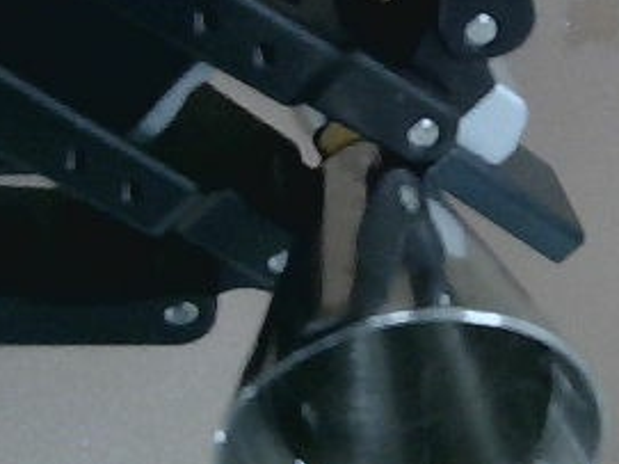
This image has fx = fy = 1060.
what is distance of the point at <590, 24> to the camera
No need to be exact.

32 centimetres

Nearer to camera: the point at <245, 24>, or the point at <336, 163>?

The point at <245, 24>

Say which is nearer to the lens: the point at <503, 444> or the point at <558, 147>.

The point at <503, 444>

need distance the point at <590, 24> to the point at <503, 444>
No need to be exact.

22 centimetres

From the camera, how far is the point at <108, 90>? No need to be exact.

13 centimetres

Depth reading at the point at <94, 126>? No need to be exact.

13 centimetres

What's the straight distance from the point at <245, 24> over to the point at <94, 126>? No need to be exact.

2 centimetres

